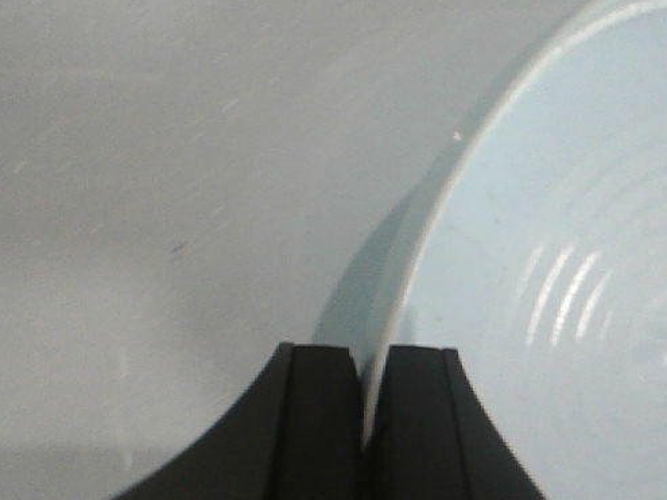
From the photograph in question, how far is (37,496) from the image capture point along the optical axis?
0.540 ft

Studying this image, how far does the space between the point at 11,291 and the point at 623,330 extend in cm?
13.8

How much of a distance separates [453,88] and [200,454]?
4.91 inches

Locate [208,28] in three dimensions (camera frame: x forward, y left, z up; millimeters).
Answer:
(154, 29, 51)

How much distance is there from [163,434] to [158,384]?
0.044ft

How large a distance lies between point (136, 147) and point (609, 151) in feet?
0.34

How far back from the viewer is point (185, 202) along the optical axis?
161 millimetres

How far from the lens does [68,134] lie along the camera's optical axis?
0.15 metres

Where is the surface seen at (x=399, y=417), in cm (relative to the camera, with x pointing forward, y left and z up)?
(9.2, -0.9, -2.3)

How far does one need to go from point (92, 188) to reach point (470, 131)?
9.6cm

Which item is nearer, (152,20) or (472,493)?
(472,493)

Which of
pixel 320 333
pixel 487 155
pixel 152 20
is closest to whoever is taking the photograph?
pixel 487 155

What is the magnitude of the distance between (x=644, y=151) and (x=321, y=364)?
0.09 metres

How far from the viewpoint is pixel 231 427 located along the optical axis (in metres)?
0.09

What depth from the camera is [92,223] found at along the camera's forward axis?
6.12 inches

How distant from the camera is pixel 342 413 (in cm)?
9.4

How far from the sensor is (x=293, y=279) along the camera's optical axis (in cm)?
17.3

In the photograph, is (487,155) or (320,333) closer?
(487,155)

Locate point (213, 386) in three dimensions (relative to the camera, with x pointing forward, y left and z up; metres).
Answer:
(0.172, 0.031, -0.035)

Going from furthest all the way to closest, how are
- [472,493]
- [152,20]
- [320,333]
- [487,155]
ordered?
[320,333] → [152,20] → [487,155] → [472,493]

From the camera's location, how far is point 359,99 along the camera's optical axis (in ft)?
0.55

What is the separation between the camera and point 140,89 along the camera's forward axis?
152 mm

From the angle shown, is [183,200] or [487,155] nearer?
[487,155]
